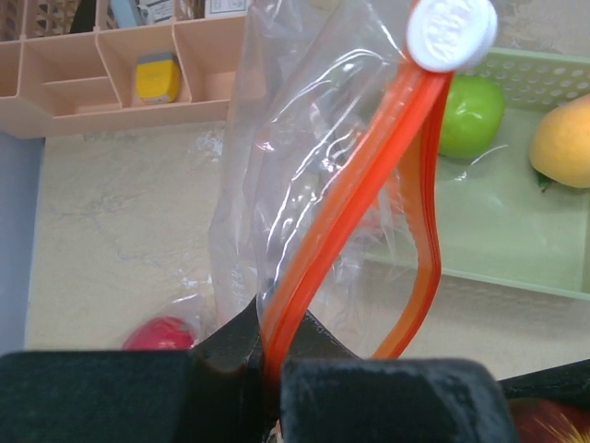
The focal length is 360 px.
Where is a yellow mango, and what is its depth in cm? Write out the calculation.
Location: (560, 147)
Edges: (559, 107), (559, 182)
Size in pixels = 182 − 107 = 75 px
Actual size ≈ 6.8 cm
Depth = focal length × actual size ÷ size in pixels = 360 × 6.8 ÷ 75 = 32.6 cm
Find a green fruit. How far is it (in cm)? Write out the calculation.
Location: (476, 103)
Edges: (464, 158), (481, 77)
Size in pixels = √((481 − 464)² + (158 − 77)²) = 83 px
Actual size ≈ 7.5 cm
Depth = focal length × actual size ÷ size in pixels = 360 × 7.5 ÷ 83 = 32.5 cm
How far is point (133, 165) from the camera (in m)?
0.425
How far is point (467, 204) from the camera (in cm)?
37.7
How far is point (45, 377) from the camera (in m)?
0.031
